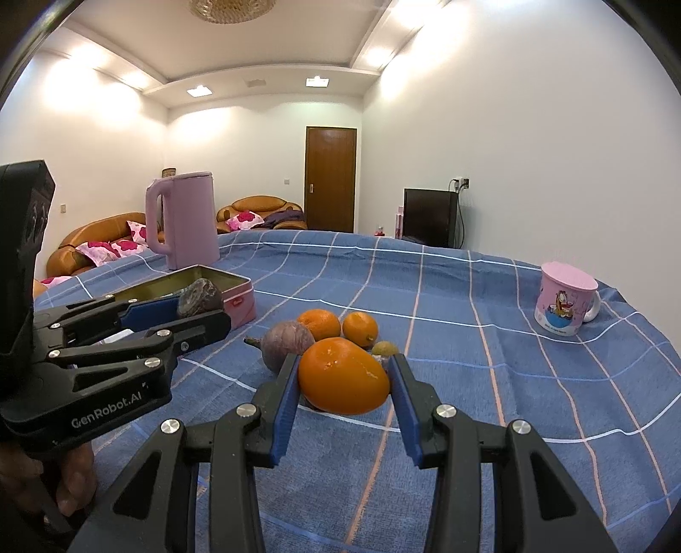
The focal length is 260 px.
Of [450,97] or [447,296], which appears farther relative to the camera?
[450,97]

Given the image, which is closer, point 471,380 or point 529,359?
point 471,380

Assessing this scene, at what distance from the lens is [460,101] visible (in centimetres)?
134.1

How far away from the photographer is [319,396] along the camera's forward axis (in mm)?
101

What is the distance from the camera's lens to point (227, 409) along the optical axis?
0.172 m

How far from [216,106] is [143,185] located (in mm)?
1864

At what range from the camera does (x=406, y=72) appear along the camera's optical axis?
200.4 centimetres

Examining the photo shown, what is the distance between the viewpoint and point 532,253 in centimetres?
102.1

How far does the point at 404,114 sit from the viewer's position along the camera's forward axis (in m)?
2.250

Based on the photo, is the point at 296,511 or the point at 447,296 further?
the point at 447,296

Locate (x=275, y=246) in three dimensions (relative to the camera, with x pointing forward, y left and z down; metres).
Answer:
(0.545, 0.146, -0.099)

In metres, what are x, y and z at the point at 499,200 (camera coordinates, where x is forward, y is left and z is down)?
(1.213, -0.881, -0.519)

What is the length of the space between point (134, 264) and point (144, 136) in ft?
13.559

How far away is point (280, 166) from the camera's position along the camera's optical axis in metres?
3.952

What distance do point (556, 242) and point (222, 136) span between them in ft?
15.510

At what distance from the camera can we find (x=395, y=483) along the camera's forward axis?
12.3 cm

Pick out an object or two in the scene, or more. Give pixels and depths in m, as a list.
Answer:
- pink cartoon mug [564, 300]: 0.262 m
- orange [342, 376]: 0.100 m
- blue checked tablecloth [468, 383]: 0.204 m
- tin [240, 304]: 0.289 m
- purple passion fruit [285, 345]: 0.197 m

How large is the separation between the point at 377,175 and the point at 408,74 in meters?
1.532
